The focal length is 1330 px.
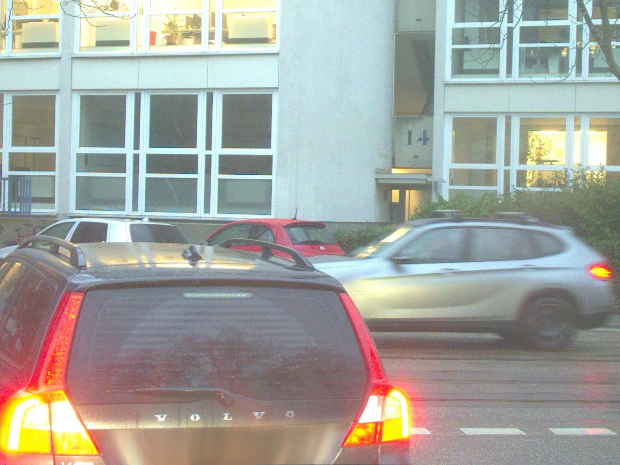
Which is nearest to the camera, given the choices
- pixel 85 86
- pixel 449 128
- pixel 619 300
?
pixel 619 300

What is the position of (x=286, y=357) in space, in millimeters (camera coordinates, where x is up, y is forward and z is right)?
(-480, 5150, -90)

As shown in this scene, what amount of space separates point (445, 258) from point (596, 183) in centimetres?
1975

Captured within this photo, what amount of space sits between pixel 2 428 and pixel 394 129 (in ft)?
102

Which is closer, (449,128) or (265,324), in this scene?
(265,324)

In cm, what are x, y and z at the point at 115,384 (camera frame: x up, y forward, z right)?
(-57, 498, -73)

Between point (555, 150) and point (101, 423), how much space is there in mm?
35563

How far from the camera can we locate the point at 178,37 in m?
30.7

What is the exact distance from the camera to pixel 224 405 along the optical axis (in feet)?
16.3

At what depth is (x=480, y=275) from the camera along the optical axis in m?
15.2

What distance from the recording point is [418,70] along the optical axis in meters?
39.2

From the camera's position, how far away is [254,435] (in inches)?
200

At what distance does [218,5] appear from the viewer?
30023 millimetres

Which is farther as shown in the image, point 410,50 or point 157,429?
point 410,50

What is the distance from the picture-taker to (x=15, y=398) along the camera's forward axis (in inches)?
192

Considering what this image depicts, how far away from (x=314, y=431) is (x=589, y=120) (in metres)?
33.3

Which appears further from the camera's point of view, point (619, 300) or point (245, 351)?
point (619, 300)

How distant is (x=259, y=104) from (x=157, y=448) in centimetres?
3026

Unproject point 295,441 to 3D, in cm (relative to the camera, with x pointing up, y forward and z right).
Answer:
(-80, 510, -6)

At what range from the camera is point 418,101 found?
40.4 m

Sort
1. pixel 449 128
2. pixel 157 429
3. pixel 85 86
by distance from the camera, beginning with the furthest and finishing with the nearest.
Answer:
pixel 449 128, pixel 85 86, pixel 157 429

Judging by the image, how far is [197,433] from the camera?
4.98m

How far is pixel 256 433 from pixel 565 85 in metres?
30.2
